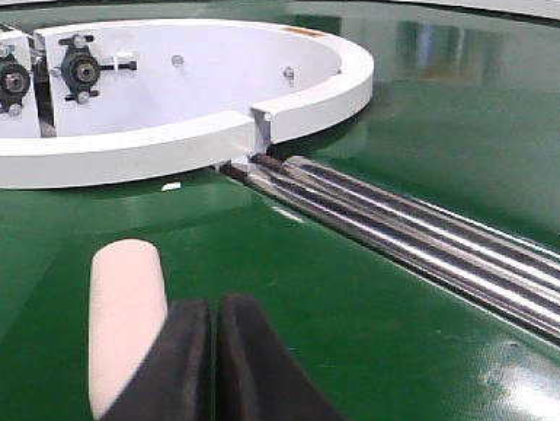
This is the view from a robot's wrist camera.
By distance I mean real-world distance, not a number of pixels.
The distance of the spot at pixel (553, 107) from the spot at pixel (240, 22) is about 48.8 cm.
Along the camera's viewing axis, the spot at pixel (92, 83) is 109.6 cm out.
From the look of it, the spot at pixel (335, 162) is 69.3 cm from the camera.
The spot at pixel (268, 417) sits 8.3 cm from the camera.
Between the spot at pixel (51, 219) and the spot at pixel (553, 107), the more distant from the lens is the spot at pixel (553, 107).
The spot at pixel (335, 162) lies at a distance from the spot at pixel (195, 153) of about 14.1 cm.
